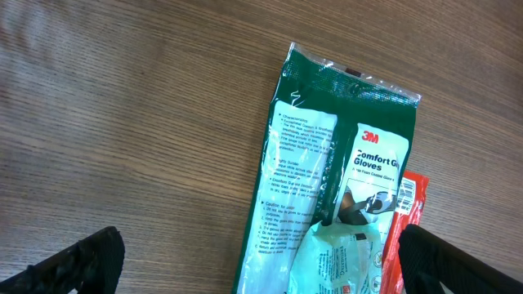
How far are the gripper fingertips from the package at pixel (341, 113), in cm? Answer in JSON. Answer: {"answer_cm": 14.7}
